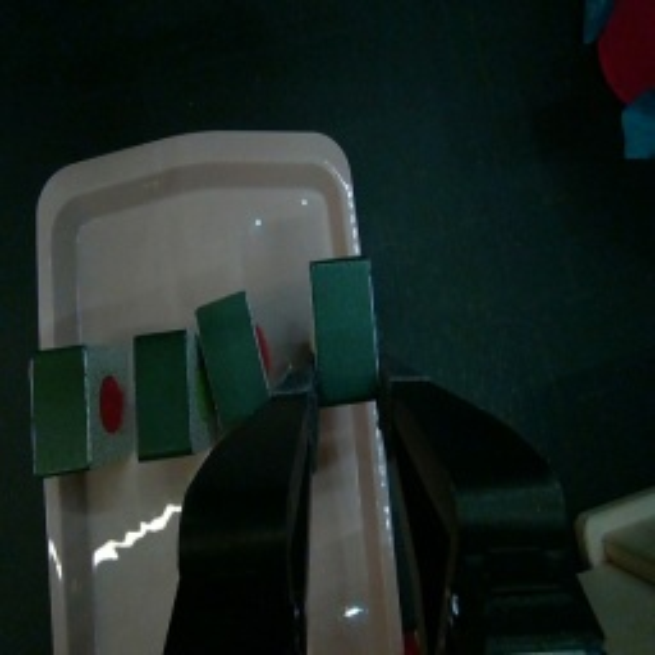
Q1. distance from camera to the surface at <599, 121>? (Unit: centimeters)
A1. Approximately 22.8 centimeters.

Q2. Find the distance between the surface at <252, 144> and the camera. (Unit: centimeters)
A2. Roughly 19.6 centimeters from the viewpoint.

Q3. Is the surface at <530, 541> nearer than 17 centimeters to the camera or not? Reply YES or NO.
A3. YES

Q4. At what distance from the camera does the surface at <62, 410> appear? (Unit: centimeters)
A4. The depth is 15.0 centimeters.

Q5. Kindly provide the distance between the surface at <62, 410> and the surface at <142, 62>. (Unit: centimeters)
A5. roughly 14.2 centimeters

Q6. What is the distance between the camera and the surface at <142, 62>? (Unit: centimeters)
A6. That's 21.0 centimeters.

